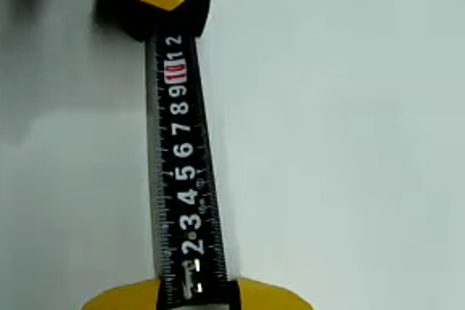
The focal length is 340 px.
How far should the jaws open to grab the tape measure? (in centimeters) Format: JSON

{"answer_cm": 2.2}

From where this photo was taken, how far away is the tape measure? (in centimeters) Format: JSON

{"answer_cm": 11.8}

